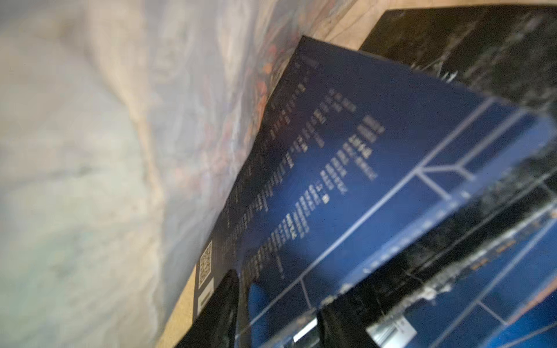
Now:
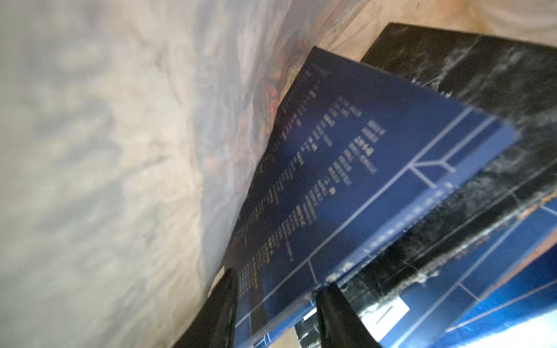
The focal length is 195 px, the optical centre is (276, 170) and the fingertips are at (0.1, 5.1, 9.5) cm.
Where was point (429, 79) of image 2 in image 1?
[431, 61]
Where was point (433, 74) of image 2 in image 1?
[434, 56]
